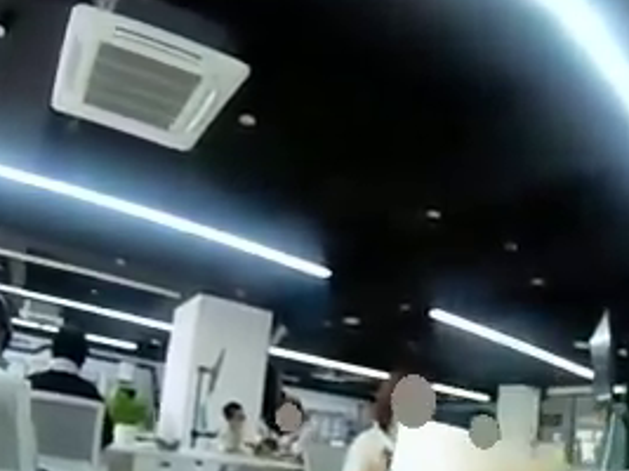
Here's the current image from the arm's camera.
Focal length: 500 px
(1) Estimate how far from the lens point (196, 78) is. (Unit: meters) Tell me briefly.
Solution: In camera coordinates, point (196, 78) has a depth of 2.34 m.
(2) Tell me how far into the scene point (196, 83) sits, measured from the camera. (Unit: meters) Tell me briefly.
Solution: The depth of point (196, 83) is 2.37 m.
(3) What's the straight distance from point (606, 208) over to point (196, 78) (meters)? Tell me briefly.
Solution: From point (606, 208) to point (196, 78) it is 2.61 m.
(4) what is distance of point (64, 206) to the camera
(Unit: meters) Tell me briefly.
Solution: By my estimate, point (64, 206) is 4.20 m from the camera.
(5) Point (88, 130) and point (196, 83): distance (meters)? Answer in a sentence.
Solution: In the real scene, point (88, 130) and point (196, 83) are separated by 1.23 m, point to point.
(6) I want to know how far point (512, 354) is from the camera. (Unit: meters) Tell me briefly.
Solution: Point (512, 354) sits 5.03 m from the camera.
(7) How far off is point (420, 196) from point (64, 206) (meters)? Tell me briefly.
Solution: The 3D distance between point (64, 206) and point (420, 196) comes to 3.12 m.
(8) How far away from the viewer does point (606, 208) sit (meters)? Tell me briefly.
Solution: The range from the camera to point (606, 208) is 2.93 m.
